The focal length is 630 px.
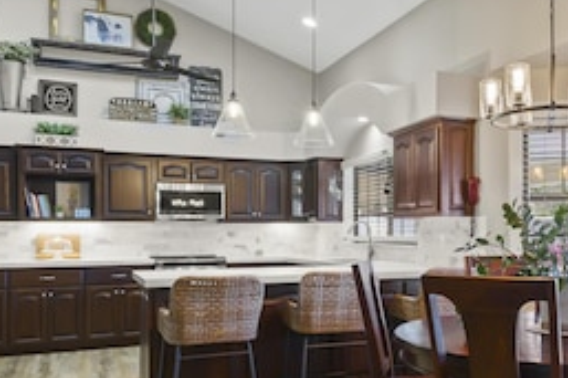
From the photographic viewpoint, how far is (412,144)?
220 inches

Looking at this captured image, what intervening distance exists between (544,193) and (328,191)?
350 cm

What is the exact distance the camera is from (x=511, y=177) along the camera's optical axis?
189 inches

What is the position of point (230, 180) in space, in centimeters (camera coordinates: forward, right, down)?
(778, -57, -8)

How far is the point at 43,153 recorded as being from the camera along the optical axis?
23.2 ft

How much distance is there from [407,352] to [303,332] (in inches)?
59.5

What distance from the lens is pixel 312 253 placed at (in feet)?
27.0

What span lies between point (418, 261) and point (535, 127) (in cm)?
290

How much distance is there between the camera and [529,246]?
2.50 m

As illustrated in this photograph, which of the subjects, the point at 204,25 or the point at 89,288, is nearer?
the point at 89,288

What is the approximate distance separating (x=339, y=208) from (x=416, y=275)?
337 centimetres

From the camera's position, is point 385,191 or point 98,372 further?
point 385,191

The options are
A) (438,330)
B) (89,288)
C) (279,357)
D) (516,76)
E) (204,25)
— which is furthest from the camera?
(204,25)

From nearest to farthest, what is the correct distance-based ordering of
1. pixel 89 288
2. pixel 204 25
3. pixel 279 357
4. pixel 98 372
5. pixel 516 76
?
1. pixel 516 76
2. pixel 279 357
3. pixel 98 372
4. pixel 89 288
5. pixel 204 25

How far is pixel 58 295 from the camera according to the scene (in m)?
6.65

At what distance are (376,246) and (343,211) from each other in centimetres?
99

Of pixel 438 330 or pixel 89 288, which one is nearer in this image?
pixel 438 330

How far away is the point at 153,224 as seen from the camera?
769 cm

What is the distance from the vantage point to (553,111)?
9.53ft

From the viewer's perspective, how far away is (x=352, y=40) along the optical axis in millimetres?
7072

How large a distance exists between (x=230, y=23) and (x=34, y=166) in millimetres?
2763

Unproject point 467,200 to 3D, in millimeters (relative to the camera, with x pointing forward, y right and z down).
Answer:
(5100, 1558, 97)

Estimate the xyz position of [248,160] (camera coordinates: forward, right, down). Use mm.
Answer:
(7858, -362, -324)
